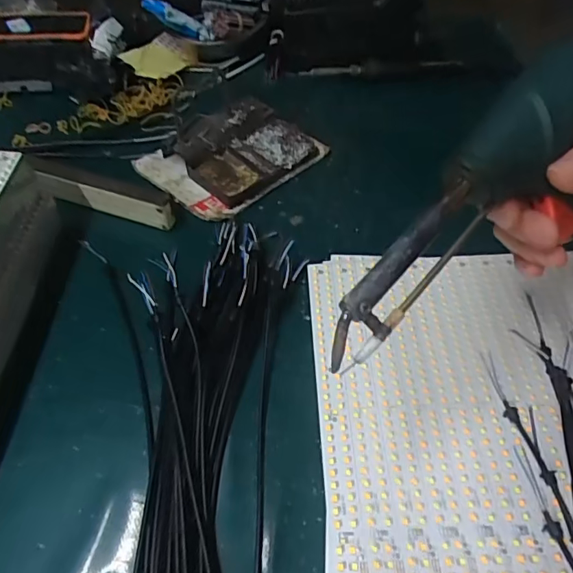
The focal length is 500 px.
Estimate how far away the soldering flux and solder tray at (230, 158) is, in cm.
46.5
